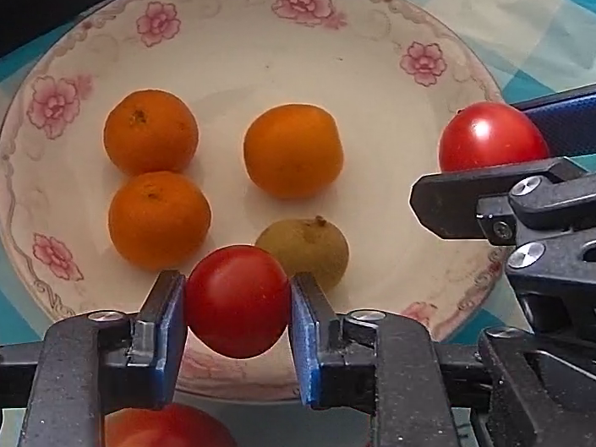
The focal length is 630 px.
Q: If someone viewed this photo upside down, would the orange at (x=294, y=153) look lower than the red tomato at (x=237, y=297) to them?
A: Yes
Q: If you rotated this photo by 180 degrees, would the orange at (x=294, y=153) be the lower of the two, compared with the red tomato at (x=237, y=297)?
A: Yes
Q: If the red tomato at (x=237, y=297) and the orange at (x=294, y=153) swapped places, would the red tomato at (x=237, y=297) look smaller to the camera afterward?
A: Yes
